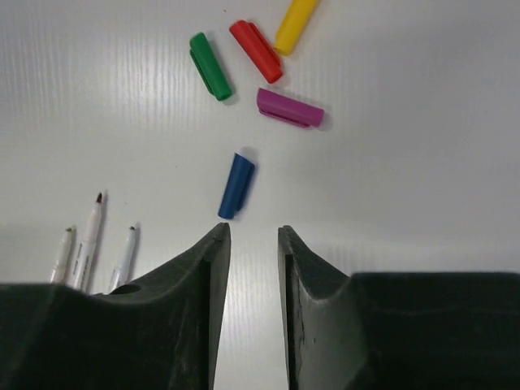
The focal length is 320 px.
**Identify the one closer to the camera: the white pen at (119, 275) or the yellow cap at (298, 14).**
The yellow cap.

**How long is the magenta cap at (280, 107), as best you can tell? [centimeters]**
4cm.

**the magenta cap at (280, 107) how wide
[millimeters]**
14mm.

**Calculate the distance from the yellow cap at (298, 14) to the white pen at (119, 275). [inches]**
8in.

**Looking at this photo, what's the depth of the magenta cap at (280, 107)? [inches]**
8in.

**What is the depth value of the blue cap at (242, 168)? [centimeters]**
20cm.

